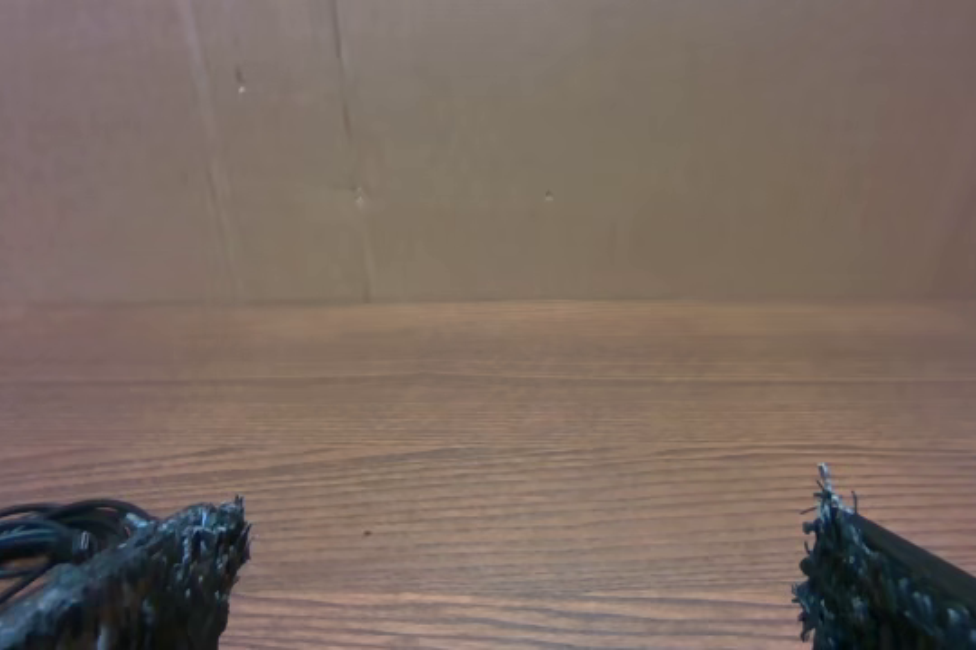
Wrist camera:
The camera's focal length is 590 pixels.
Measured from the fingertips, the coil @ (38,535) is 350 mm away.
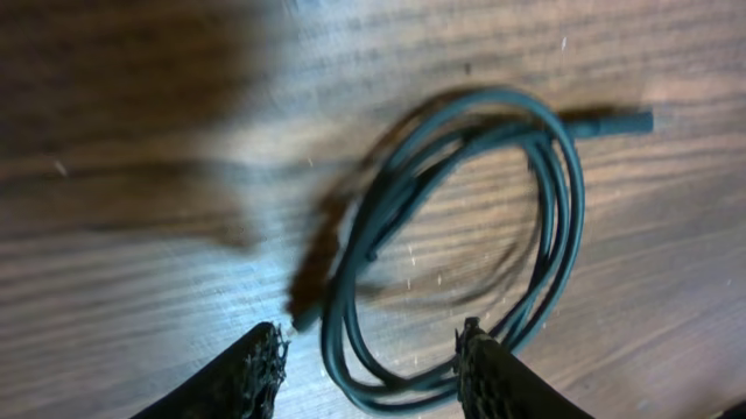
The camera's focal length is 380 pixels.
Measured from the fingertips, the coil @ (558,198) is 88 mm away.
